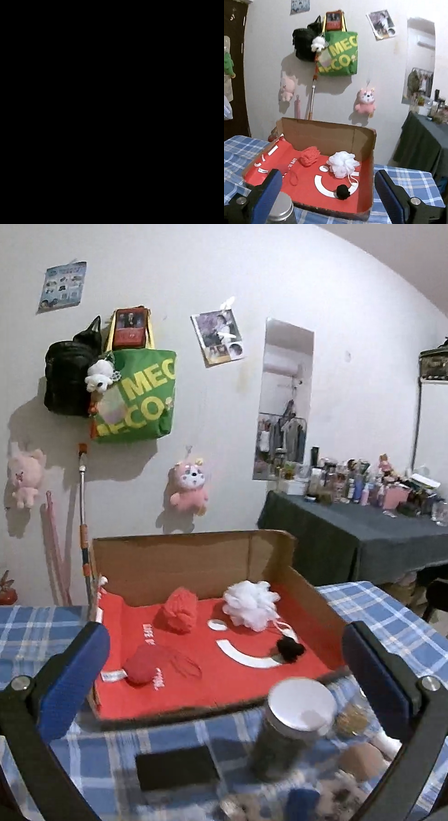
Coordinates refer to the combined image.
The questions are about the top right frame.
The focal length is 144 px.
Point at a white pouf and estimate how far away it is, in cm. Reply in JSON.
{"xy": [343, 163], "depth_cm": 44.6}
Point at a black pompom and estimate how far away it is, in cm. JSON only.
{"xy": [343, 192], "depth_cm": 35.7}
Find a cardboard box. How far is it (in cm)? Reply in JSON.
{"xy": [329, 134], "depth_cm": 51.7}
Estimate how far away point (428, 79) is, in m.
1.01
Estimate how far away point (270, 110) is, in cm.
155.1
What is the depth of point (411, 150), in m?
1.00
